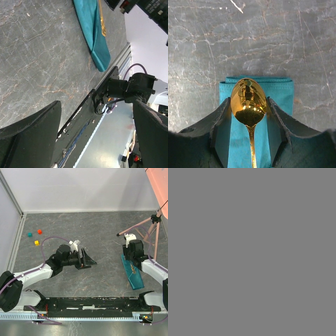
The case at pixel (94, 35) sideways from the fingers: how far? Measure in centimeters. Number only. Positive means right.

-0.5

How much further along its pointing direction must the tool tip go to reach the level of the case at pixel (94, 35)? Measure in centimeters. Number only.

26.0

